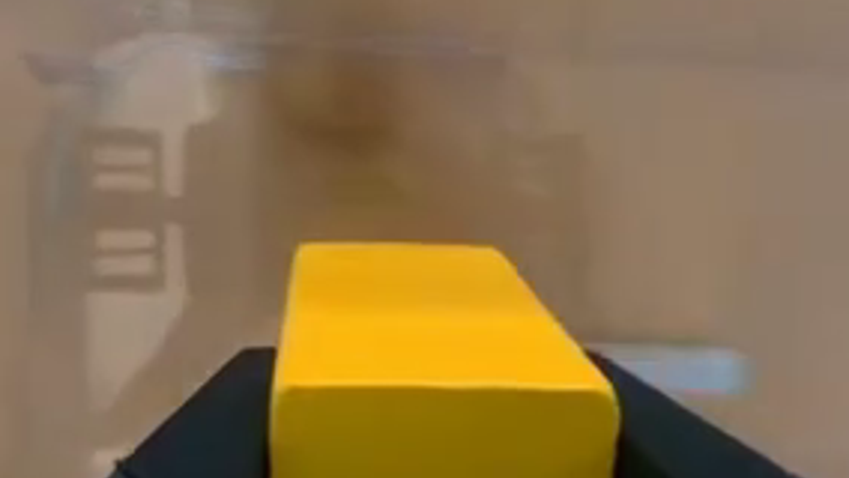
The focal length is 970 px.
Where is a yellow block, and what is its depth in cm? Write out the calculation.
Location: (437, 464)
Edge pixels: (269, 465), (609, 471)
Span in pixels = sqrt((609 - 269)^2 + (471 - 465)^2) = 340 px
Real span: about 2.9 cm
Distance = focal length * real span / span in pixels = 970 * 2.9 / 340 = 8.3 cm
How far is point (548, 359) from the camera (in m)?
0.089
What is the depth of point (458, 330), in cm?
9.8
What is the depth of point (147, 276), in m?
0.200
